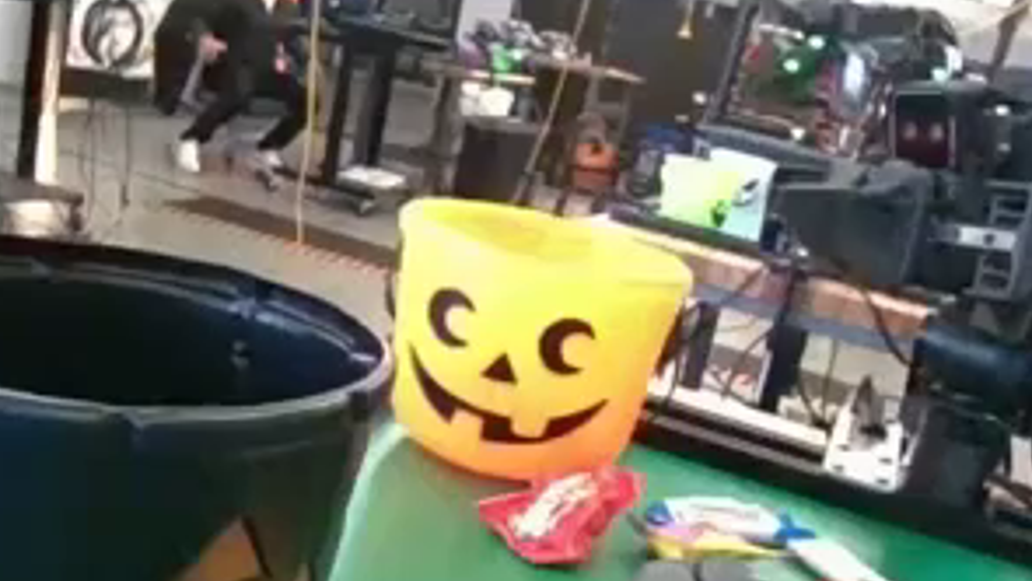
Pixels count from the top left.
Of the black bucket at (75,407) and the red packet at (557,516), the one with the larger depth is the red packet.
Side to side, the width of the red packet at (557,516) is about 4.5 centimetres.
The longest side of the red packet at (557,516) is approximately 7.3 centimetres.
